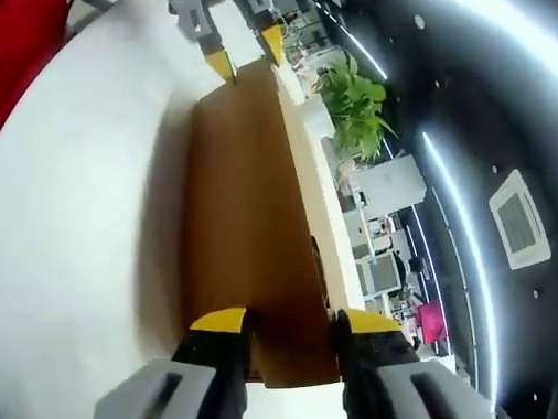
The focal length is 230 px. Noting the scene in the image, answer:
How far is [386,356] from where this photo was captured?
0.214 ft

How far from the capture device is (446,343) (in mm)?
3542

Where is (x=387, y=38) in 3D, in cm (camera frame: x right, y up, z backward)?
(192.3, 309.4, -298.9)

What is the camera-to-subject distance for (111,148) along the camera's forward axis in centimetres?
13.5

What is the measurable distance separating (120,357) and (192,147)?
19.6 cm

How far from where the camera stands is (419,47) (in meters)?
2.296

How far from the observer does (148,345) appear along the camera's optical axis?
0.114m

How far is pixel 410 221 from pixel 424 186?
86.3 cm

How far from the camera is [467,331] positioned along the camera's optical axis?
3.282m

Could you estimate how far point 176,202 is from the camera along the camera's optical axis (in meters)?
0.189

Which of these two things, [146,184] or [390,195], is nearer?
[146,184]

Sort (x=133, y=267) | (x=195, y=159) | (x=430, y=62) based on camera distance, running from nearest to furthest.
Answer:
(x=133, y=267), (x=195, y=159), (x=430, y=62)

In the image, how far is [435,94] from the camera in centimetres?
257.1

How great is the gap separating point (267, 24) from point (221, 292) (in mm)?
254

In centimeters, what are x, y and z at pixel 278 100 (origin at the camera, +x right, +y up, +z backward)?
(-0.1, 8.7, -17.1)

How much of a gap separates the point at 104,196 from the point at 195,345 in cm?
11.4

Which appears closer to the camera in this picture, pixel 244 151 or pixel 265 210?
pixel 265 210

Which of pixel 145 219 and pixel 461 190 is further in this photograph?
pixel 461 190

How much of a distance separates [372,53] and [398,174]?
2.787 metres

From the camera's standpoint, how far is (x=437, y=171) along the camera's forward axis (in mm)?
3704

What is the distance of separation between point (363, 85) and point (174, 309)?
2.497 ft

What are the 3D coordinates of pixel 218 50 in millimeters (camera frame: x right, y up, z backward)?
(-63, 162, -190)

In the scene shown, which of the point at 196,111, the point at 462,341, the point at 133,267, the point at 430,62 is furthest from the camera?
the point at 462,341
